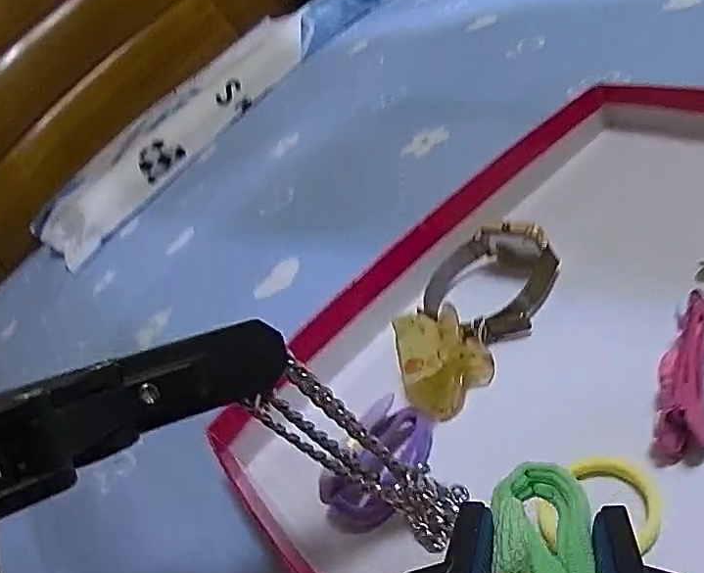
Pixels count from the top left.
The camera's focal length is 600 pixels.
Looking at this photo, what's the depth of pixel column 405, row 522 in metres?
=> 0.201 m
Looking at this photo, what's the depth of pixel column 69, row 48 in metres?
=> 1.130 m
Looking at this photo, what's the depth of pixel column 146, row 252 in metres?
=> 0.663 m
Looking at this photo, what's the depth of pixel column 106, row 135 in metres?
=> 1.196 m
